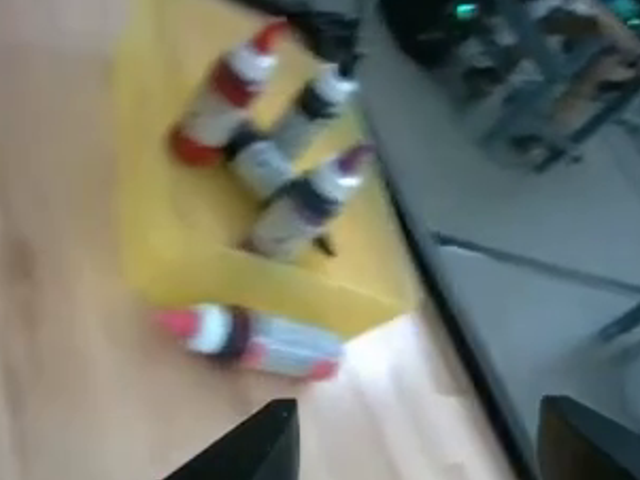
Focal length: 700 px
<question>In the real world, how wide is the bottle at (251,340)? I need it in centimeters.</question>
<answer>3.1 centimeters wide.</answer>
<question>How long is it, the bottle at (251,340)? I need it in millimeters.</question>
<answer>115 millimeters end to end.</answer>
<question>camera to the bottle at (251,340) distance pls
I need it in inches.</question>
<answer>Maybe 15.6 inches.</answer>
